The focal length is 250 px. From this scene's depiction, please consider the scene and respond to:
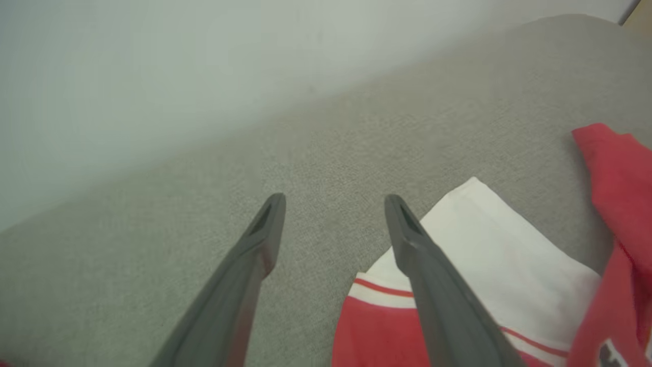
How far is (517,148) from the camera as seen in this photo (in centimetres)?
22.5

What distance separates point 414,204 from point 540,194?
0.105 m

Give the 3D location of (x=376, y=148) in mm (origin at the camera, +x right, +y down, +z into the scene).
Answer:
(49, -44, 238)

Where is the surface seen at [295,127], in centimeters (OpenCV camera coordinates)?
(-3.3, -7.3, 27.1)

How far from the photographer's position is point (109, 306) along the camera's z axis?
172mm

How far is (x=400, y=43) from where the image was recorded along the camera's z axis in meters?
0.480

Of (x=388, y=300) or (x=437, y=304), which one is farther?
(x=388, y=300)

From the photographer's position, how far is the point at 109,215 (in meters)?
0.223

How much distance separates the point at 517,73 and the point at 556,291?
272mm

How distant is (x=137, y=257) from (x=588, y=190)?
377 mm

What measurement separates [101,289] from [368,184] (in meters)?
0.226

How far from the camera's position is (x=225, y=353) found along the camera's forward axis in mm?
56

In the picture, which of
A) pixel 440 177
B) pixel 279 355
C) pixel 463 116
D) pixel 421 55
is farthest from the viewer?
pixel 421 55

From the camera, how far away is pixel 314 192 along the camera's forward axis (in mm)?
213

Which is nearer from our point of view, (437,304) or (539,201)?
(437,304)

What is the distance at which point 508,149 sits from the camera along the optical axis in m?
0.225

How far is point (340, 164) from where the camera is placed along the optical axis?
23.0cm

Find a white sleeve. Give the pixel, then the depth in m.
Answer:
(498, 255), 0.170 m
